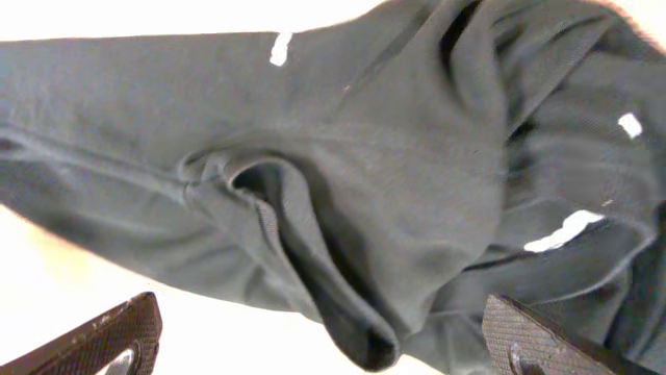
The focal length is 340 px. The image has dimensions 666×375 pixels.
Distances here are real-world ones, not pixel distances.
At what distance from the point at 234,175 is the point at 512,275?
0.172 meters

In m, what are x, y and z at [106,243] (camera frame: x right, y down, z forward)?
(-0.187, 0.047, 0.280)

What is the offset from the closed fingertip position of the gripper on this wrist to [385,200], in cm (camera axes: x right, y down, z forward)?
(3.2, -2.7, 9.6)

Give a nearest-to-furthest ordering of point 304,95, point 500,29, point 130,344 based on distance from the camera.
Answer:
point 130,344 → point 500,29 → point 304,95

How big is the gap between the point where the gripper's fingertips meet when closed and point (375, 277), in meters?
0.114

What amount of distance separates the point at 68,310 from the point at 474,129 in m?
0.392

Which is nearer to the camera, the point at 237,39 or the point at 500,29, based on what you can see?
the point at 500,29

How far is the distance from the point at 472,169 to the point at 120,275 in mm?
289

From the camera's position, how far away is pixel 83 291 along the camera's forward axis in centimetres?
30.9

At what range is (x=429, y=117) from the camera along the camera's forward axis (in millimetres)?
178

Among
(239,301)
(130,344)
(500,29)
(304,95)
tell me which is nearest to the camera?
(130,344)

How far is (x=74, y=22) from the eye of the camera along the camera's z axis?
0.252 metres

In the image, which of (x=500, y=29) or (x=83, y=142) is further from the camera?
(x=83, y=142)

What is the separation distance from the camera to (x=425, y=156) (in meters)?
0.179

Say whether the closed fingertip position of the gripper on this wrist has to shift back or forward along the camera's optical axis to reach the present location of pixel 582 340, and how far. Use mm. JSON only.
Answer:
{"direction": "back", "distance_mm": 28}

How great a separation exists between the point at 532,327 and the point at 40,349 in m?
0.100

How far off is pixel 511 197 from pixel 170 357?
11.48 inches

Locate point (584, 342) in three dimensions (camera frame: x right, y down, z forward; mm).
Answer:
(50, 31, 66)

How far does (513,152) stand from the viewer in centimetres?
17.3

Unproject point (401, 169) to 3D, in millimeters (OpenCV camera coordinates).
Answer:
(39, -9, 184)

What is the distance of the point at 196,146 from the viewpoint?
23.2 cm

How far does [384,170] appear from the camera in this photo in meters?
0.187

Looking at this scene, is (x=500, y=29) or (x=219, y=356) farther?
(x=219, y=356)

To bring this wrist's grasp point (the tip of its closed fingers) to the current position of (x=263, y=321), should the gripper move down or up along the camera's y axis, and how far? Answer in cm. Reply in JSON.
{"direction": "down", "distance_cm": 6.2}

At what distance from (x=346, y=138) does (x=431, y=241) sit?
7.5 cm

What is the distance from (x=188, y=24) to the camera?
21.7cm

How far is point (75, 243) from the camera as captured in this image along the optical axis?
11.59 inches
